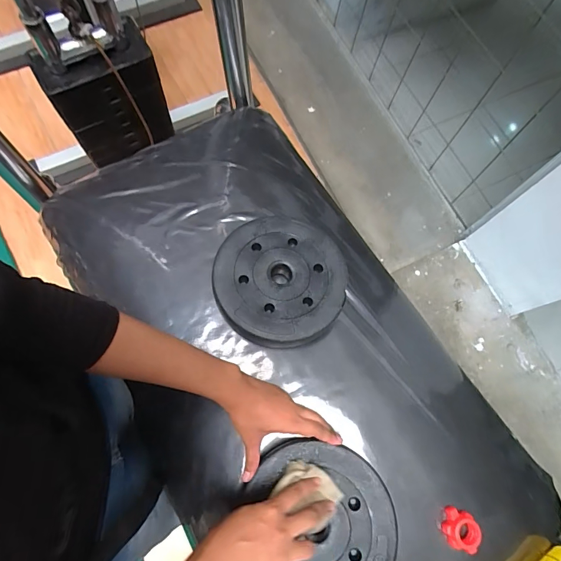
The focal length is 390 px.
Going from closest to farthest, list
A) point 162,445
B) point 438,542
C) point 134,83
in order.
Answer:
point 438,542 → point 162,445 → point 134,83

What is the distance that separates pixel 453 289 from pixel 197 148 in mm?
895

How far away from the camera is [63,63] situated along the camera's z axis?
708 millimetres

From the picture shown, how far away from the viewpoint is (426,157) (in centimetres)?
135.5

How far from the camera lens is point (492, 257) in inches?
45.44

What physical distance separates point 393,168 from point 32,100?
1324mm

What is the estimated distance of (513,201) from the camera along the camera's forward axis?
39.06 inches

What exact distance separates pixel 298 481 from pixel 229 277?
0.27 metres

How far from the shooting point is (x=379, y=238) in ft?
4.22

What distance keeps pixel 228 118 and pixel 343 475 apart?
25.07 inches

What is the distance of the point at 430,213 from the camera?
1.31 m

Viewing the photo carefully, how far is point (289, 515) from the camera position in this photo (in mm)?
401

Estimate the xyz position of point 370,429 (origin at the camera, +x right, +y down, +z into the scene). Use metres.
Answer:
(0.120, 0.197, 0.511)

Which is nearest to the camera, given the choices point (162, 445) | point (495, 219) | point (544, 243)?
point (162, 445)

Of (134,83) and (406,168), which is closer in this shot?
(134,83)

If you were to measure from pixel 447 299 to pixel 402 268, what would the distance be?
0.16 m

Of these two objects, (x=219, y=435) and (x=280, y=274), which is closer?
(x=219, y=435)

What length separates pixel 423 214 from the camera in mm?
1309

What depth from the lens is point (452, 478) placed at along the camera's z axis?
503mm

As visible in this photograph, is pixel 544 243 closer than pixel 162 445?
No

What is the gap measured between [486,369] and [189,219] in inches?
38.78

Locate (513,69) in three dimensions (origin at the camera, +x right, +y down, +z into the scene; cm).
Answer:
(97.8, -88.4, 162.1)

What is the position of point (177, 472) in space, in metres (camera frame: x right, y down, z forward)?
(-0.140, 0.260, 0.524)
